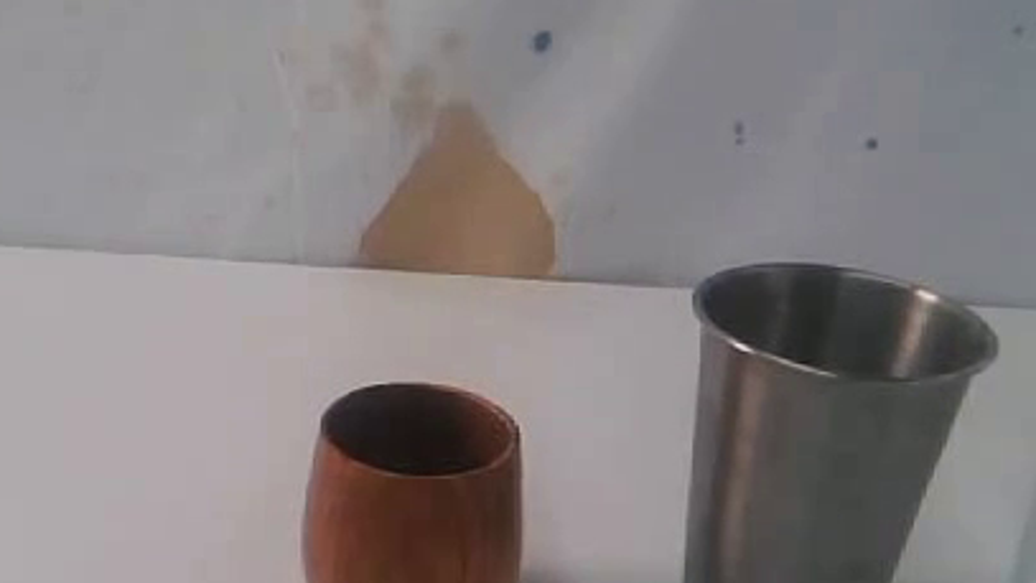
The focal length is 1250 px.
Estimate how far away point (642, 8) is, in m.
0.64
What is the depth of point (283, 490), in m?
0.51
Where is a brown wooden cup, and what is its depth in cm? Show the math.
Position in the image: (413, 515)
Endpoints: (304, 516), (520, 516)
Size in the image = 520 - 304 = 216 px
Physical size ≈ 6.9 cm
Distance from the camera = focal length · physical size / size in the image = 1250 · 6.9 / 216 = 39.9 cm
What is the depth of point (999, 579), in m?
0.47
